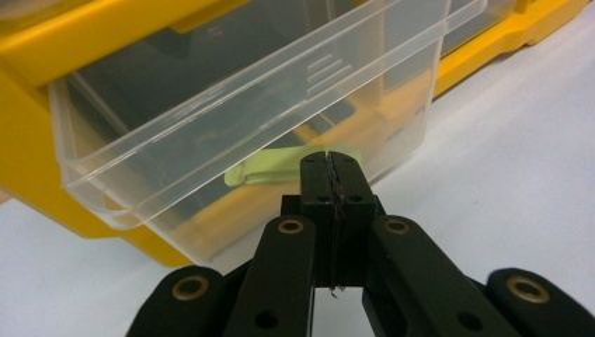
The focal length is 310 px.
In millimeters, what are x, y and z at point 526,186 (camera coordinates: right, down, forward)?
(113, 8, 149)

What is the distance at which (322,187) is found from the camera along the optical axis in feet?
0.28

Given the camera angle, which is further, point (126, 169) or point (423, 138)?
point (423, 138)

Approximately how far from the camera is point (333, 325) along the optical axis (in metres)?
0.13

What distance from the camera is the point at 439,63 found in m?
0.18

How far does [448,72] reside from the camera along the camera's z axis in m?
0.18

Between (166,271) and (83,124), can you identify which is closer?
(83,124)

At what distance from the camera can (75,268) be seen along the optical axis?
0.17 metres

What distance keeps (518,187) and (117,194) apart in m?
0.17

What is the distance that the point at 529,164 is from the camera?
0.15 m

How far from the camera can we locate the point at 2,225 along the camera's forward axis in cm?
20.8

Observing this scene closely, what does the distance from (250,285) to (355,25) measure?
0.269 ft

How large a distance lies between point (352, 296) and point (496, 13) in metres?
0.19

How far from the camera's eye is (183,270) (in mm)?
61

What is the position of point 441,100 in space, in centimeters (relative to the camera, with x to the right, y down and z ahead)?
(9.2, -4.4, 19.5)

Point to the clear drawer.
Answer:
(244, 132)

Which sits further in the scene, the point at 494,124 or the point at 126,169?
the point at 494,124
